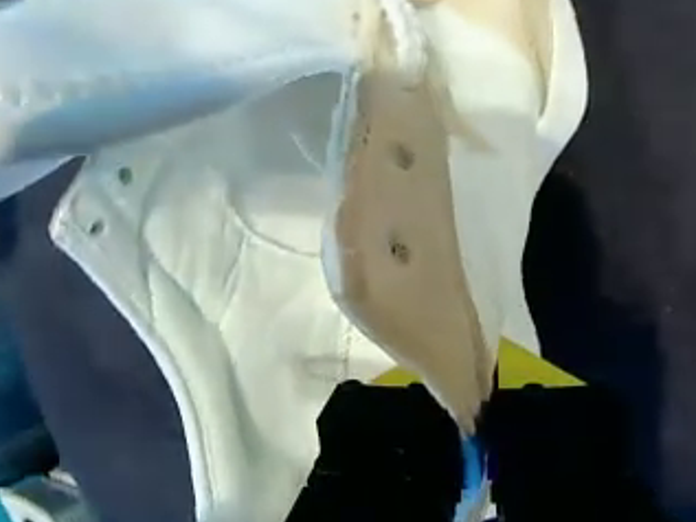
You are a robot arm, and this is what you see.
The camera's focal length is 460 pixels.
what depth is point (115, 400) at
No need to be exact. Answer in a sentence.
I'd estimate 30 cm.

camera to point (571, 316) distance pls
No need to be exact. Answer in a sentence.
I'd say 19 cm.

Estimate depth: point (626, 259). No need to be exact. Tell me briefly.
Roughly 18 cm from the viewpoint.

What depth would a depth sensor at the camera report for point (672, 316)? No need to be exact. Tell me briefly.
Maybe 17 cm.

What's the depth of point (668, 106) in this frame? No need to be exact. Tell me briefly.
16 cm or so.

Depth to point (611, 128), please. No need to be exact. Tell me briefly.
17 cm or so.

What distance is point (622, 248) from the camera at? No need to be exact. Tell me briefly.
18 cm or so.

